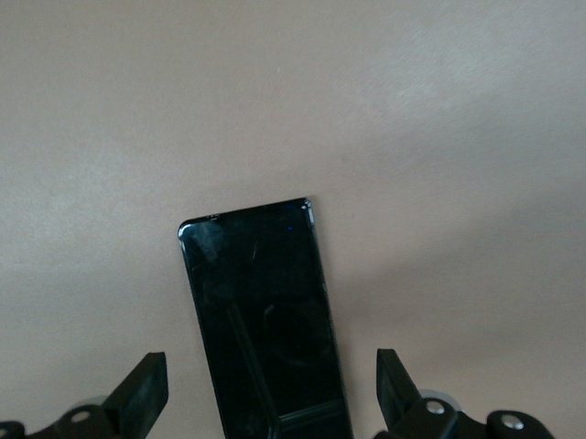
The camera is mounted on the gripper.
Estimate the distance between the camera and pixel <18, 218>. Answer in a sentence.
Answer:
From the lens, pixel <18, 218> is about 188mm away.
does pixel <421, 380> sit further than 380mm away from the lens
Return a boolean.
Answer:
False
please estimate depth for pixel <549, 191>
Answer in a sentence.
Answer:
The z-distance from the camera to pixel <549, 191> is 193mm.
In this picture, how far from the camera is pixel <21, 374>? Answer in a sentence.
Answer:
In camera coordinates, pixel <21, 374> has a depth of 198mm.
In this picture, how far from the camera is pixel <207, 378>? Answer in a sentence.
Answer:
The depth at pixel <207, 378> is 203mm.
